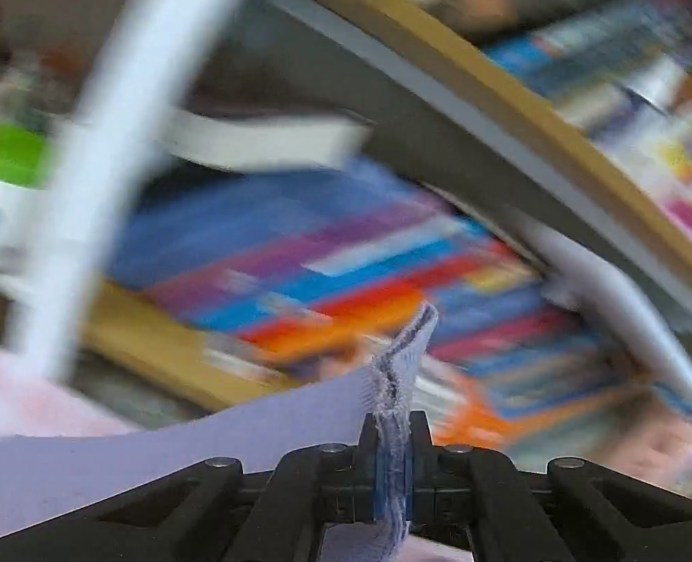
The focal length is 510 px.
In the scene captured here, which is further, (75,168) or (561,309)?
(561,309)

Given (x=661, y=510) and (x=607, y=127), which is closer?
(x=661, y=510)

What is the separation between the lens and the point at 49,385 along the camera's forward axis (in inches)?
12.18

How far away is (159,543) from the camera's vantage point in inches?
2.52

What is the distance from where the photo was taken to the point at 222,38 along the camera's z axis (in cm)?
49.0

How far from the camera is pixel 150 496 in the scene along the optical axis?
0.263 feet

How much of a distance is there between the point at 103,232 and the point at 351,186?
185 millimetres

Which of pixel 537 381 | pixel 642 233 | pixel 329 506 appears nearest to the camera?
pixel 329 506

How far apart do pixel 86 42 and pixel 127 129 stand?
30.5 centimetres

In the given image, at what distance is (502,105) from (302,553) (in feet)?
1.03

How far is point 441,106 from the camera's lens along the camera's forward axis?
0.40 metres

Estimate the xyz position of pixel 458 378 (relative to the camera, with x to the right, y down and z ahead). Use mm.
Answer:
(93, 82, 417)

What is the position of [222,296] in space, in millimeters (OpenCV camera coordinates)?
(-98, 12, 401)

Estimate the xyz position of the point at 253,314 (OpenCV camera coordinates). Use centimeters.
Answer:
(-7.4, 2.7, 40.6)

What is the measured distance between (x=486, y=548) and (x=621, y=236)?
1.493ft

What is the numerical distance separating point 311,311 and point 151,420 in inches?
6.03

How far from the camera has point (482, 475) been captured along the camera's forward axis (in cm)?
8.8

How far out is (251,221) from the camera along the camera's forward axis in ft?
1.27

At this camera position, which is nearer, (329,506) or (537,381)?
(329,506)

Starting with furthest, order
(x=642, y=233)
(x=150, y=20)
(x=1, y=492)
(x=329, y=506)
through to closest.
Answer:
1. (x=642, y=233)
2. (x=150, y=20)
3. (x=1, y=492)
4. (x=329, y=506)

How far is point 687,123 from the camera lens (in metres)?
0.37

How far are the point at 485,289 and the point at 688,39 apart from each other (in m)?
0.30

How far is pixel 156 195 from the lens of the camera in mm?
381
